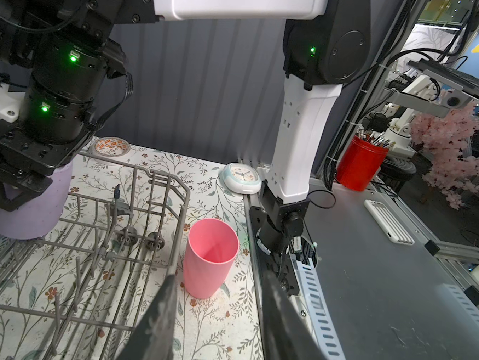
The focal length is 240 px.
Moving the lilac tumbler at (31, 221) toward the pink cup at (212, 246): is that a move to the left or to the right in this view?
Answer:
Right
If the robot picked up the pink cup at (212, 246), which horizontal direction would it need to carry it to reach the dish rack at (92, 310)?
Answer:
Left
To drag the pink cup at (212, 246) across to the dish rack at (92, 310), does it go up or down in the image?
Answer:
Down
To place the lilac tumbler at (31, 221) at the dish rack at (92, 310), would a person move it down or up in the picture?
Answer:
Down
